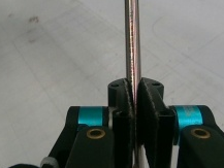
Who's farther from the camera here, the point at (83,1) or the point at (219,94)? the point at (83,1)
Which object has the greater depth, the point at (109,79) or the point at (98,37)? the point at (98,37)
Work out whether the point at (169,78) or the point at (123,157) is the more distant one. the point at (169,78)
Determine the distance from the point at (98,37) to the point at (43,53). roughly 0.076 meters
